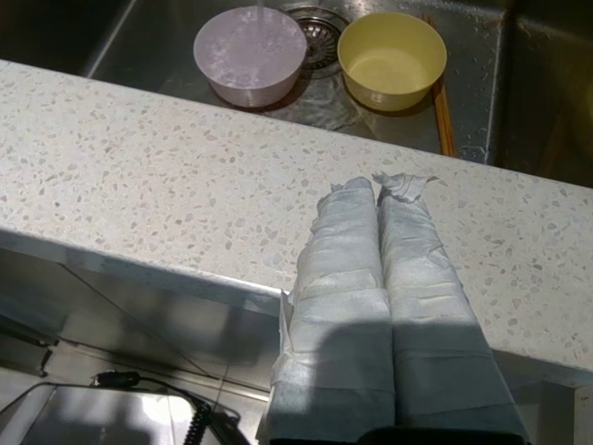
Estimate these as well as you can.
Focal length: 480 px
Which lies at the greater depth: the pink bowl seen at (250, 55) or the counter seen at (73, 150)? the pink bowl
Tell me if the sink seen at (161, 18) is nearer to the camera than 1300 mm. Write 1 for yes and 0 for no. 1
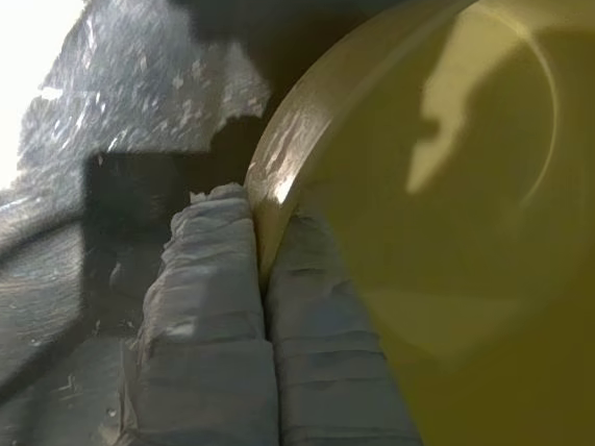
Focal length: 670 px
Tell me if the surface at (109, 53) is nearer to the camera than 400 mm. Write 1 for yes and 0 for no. 1
